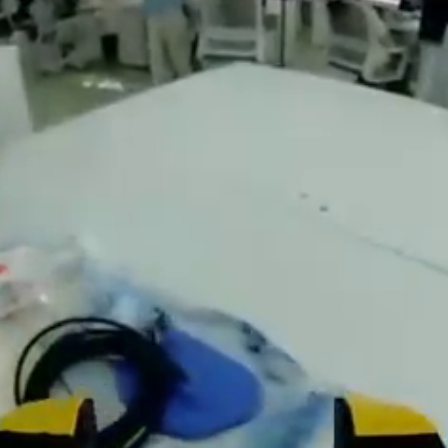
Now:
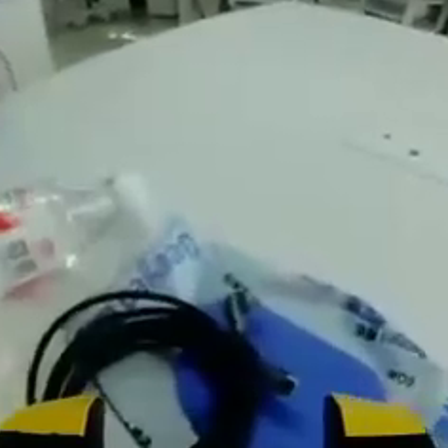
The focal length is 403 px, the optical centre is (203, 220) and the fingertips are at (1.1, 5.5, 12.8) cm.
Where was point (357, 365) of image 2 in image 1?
[243, 369]
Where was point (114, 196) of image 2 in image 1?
[78, 250]
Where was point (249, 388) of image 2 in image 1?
[164, 381]
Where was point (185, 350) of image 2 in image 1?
[123, 356]
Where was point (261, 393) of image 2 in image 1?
[171, 384]
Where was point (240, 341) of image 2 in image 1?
[158, 350]
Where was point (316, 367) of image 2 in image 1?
[212, 369]
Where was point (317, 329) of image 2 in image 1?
[216, 344]
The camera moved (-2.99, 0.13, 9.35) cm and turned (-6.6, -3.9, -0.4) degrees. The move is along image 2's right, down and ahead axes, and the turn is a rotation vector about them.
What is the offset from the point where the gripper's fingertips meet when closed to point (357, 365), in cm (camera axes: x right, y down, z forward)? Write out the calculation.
Match in image 1: (243, 369)
Lens distortion: too large to triangulate
Depth by eye ≈ 17.7 cm
Right of the camera ≈ 7.5 cm
Down from the camera ≈ 7.1 cm
From the fingertips = (right, down, depth) - fingertips = (7.5, 7.1, 17.7) - (1.1, 5.5, 12.8) = (6.4, 1.6, 4.9) cm
If I closed now, would that point be between the fingertips? no
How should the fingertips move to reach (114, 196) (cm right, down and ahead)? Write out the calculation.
Match in image 1: (78, 250)
Lens distortion: small
With the camera's turn undone = (78, 250) rotated by (6.6, 3.9, 0.4) degrees = (108, 203)
Parallax in y = 203 - 196 = 7 px, too small to triangulate
Depth by eye ≈ 25.3 cm
Right of the camera = (x - centre x) × depth / focal length = (114 - 203) × 25.3 / 403 = -5.6 cm
Down from the camera = (y - centre y) × depth / focal length = (196 - 220) × 25.3 / 403 = -1.5 cm
From the fingertips = (right, down, depth) - fingertips = (-5.6, -1.5, 25.3) - (1.1, 5.5, 12.8) = (-6.7, -7.0, 12.5) cm
If I closed now, would that point be between the fingertips? no
